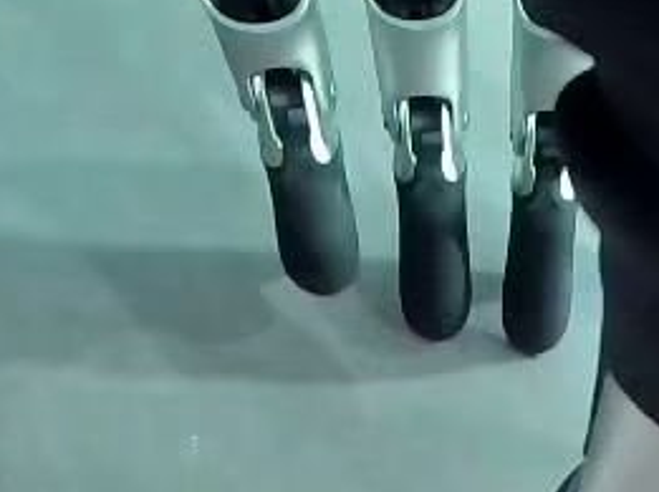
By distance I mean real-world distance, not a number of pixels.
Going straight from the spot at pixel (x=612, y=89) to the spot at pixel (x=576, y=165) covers 0.012 meters.
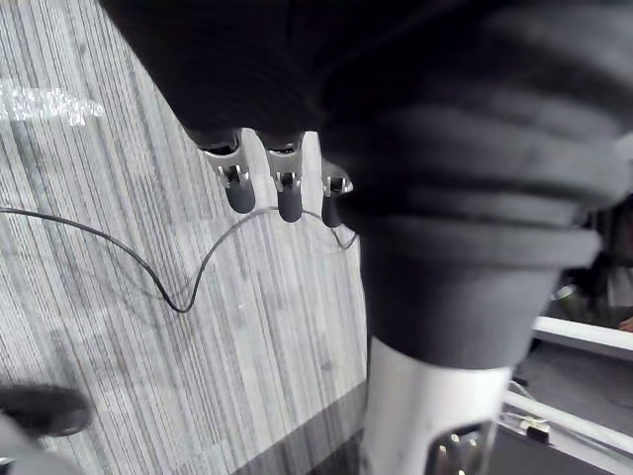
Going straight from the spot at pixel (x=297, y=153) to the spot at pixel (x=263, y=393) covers 0.717 meters.
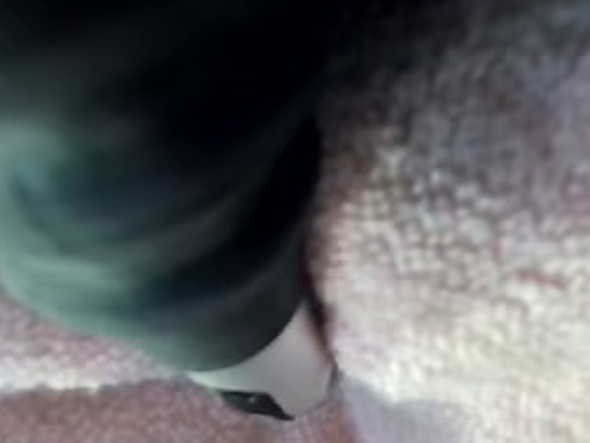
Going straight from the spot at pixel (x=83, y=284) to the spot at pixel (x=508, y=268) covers 0.065 meters.
